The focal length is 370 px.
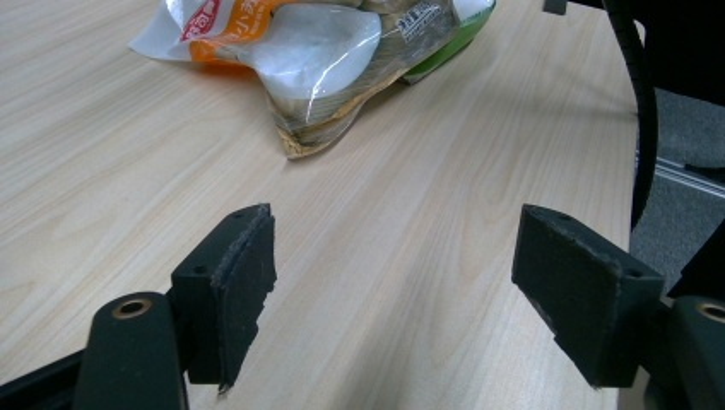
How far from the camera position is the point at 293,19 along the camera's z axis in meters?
0.239

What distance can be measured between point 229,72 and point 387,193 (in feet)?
0.509

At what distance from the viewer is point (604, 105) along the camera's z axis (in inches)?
10.43

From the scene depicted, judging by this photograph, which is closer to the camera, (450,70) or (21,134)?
(21,134)

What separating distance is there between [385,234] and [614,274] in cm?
12.4

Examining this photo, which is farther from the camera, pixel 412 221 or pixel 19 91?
pixel 19 91

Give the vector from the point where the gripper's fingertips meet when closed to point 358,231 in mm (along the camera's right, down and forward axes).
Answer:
(-12, 6, 74)

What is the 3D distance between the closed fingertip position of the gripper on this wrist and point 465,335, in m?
0.074

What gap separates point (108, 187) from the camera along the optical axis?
19.8 cm

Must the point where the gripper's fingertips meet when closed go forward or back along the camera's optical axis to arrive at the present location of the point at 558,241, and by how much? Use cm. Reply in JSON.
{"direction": "back", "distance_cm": 2.9}

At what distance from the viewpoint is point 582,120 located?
25.3cm

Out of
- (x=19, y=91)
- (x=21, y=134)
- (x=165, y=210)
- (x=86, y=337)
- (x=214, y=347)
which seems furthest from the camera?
(x=19, y=91)

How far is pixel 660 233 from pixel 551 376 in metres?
1.102

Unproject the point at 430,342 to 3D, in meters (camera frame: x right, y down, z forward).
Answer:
(0.028, 0.058, 0.156)

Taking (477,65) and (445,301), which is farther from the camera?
(477,65)

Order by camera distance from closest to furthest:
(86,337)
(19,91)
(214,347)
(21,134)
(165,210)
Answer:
(214,347)
(86,337)
(165,210)
(21,134)
(19,91)

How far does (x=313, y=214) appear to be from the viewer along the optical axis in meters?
0.194

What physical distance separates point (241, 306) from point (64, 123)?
230 millimetres

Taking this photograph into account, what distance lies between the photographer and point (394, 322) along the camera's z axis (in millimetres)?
160

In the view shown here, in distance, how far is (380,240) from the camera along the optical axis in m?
0.186

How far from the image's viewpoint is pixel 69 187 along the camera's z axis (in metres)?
0.197

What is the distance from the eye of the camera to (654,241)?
96.5 centimetres

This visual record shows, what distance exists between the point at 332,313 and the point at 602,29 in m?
0.360

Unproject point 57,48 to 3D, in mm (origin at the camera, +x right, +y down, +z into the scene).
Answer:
(-229, -117, 276)

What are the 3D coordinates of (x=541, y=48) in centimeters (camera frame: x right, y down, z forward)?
(15.1, -13.2, 31.1)

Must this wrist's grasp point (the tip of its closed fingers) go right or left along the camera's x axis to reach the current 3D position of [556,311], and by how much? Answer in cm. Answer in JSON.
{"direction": "right", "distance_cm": 3.5}

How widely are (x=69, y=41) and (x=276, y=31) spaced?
17.2 cm
